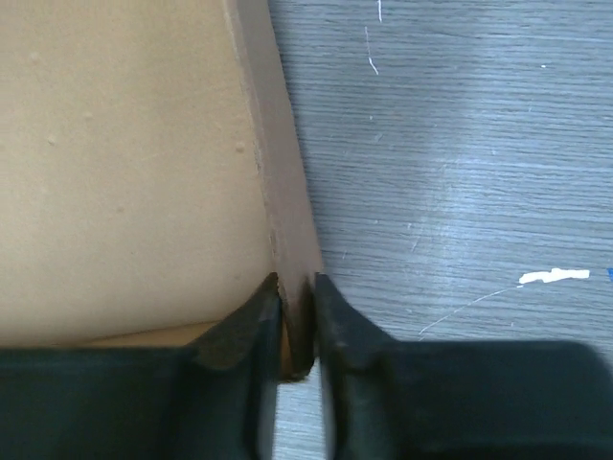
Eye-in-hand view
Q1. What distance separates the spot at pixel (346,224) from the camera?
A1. 18.4 cm

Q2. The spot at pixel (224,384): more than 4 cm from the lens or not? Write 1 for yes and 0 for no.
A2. 1

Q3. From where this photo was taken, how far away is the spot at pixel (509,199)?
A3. 17.4 cm

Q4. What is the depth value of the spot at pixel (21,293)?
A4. 20.3 cm

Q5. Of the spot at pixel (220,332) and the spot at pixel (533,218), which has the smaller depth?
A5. the spot at pixel (220,332)

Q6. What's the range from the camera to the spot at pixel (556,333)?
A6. 18.6 cm

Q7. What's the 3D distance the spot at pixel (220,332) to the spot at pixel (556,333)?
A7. 17.8 cm

